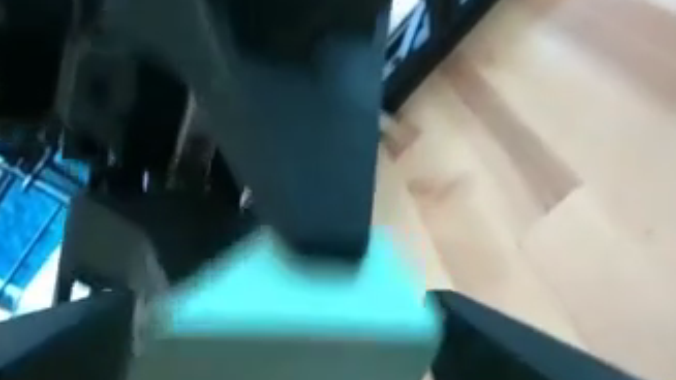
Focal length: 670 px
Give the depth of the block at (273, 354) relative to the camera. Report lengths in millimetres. Roughly 88 mm.
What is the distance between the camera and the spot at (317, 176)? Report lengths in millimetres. Roughly 105 mm.
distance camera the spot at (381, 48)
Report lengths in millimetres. Roughly 140 mm.
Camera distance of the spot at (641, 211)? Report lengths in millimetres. Roughly 331 mm.
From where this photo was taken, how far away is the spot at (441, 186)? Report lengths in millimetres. Roughly 458 mm.
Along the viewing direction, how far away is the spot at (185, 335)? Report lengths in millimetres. Roughly 83 mm.
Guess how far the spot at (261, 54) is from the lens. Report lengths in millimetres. Roughly 122 mm.
